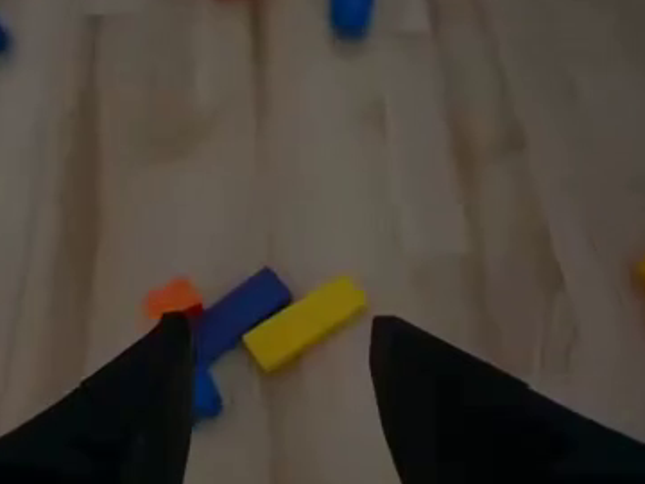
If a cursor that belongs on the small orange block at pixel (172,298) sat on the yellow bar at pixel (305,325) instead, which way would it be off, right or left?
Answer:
right
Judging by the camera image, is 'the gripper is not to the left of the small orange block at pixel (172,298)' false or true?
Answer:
true
